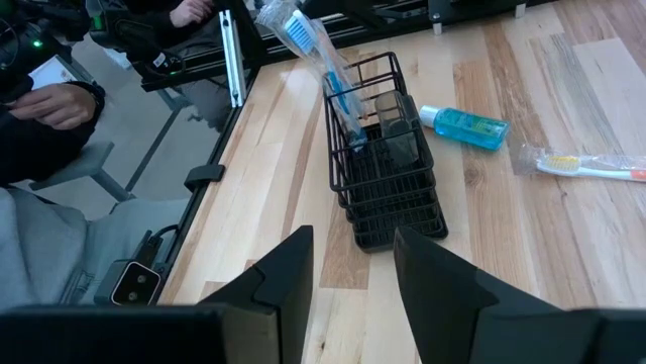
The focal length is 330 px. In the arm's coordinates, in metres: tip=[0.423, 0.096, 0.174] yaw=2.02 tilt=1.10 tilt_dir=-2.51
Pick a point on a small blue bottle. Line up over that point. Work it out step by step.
Small blue bottle: pixel (478, 130)
Spot straight below the gripper: (418, 362)
Offset right in the picture ≈ 0.098 m
Offset up in the picture ≈ 0.197 m
Picture right, in the arm's axes = (cos(yaw), sin(yaw)) = (cos(2.02), sin(2.02)) = (-0.434, 0.901)
Picture up, in the arm's axes = (-sin(yaw), cos(yaw)) = (-0.901, -0.434)
Move = offset right × picture right + offset up × picture up = 0.098 × (-0.434, 0.901) + 0.197 × (-0.901, -0.434) = (-0.220, 0.003) m
Goal = tip + move = (0.423, 0.096) + (-0.220, 0.003) = (0.203, 0.099) m
Distance to move = √((-0.220)² + 0.003²) = 0.220 m
Lined up before the move (within 0.02 m)? 0.220 ≥ 0.02, so no
